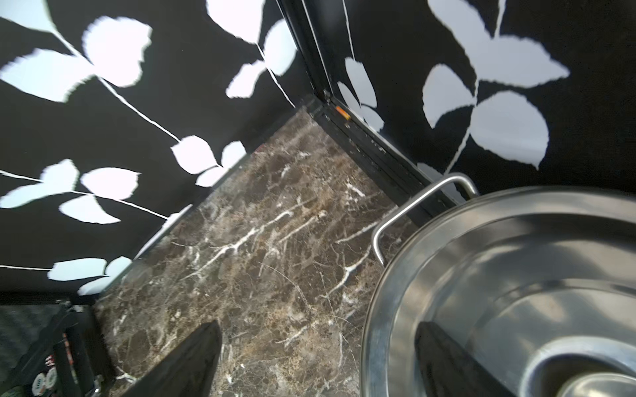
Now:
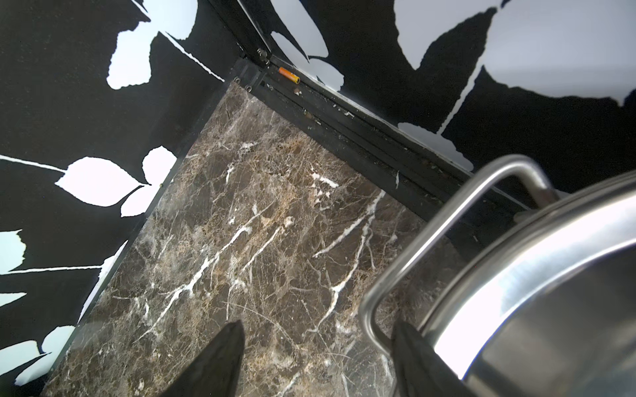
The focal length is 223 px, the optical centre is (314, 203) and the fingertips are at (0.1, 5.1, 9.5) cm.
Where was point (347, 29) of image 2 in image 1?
[392, 94]
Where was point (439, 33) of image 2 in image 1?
[446, 110]
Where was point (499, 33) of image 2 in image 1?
[478, 118]
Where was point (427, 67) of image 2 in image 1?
[439, 128]
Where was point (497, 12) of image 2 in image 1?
[474, 107]
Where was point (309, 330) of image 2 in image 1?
[321, 295]
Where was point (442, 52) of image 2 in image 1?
[448, 121]
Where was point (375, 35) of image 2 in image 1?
[409, 102]
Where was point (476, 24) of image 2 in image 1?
[465, 110]
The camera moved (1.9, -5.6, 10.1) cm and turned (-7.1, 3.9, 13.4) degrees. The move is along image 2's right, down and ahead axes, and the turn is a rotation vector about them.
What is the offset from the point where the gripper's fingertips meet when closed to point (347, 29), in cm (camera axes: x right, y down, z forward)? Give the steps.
Same point in image 1: (392, 94)
Lens distortion: small
Without the rotation = (392, 94) rotated by (7.1, -3.9, -13.4) degrees = (349, 45)
Shift in y = 45 − 29 = 16 px
Pixels from centre = 45 − 203 = -158 px
Depth = (focal length × move down − pixels from centre × move ahead) / shift = (223 × (-5.6) − (-158) × 10.1) / 16 = (-1248.8 − (-1595.8)) / 16 = 347 / 16 = 21.7 cm
Right of the camera ≈ 3.2 cm
Down from the camera ≈ -15.9 cm
Offset = (right, down, depth) − fingertips = (3.2, -15.9, 21.7) − (0.1, 5.1, 9.5) = (3.1, -21.0, 12.2) cm
Between the fingers? no
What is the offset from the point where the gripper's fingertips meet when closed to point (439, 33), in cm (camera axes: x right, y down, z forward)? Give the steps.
Same point in image 1: (446, 110)
Lens distortion: small
Without the rotation = (446, 110) rotated by (7.1, -3.9, -13.4) degrees = (406, 52)
Shift in x = 406 − 439 = -33 px
Pixels from centre = 406 − 314 = 92 px
Depth = (focal length × move right − pixels from centre × move ahead) / shift = (223 × 1.9 − 92 × 10.1) / (-33) = (423.7 − 929.2) / (-33) = -505.5 / (-33) = 15.3 cm
Right of the camera ≈ 8.5 cm
Down from the camera ≈ -10.9 cm
Offset = (right, down, depth) − fingertips = (8.5, -10.9, 15.3) − (0.1, 5.1, 9.5) = (8.4, -16.0, 5.8) cm
Between the fingers? no
